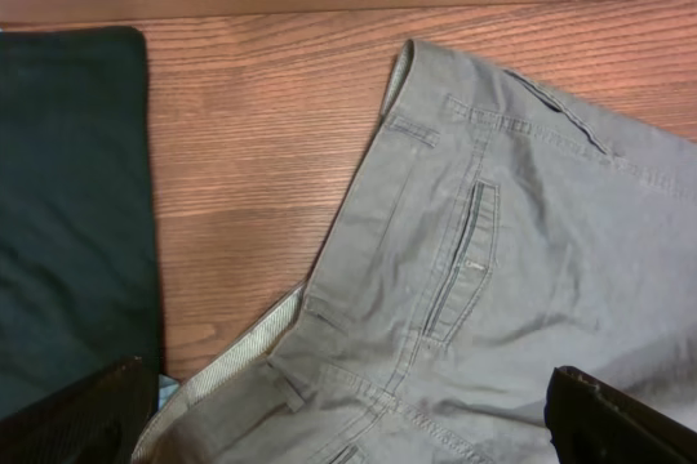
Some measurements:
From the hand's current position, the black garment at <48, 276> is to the left.
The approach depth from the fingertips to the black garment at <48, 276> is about 0.187 m.
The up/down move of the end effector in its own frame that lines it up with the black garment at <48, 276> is 0.090 m down.
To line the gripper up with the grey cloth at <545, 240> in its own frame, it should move 0.162 m right and 0.086 m down.
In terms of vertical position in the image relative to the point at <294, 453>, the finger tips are further up.
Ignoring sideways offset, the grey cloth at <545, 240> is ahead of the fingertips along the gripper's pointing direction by 0.240 m.
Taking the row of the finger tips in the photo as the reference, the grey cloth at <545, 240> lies above it.
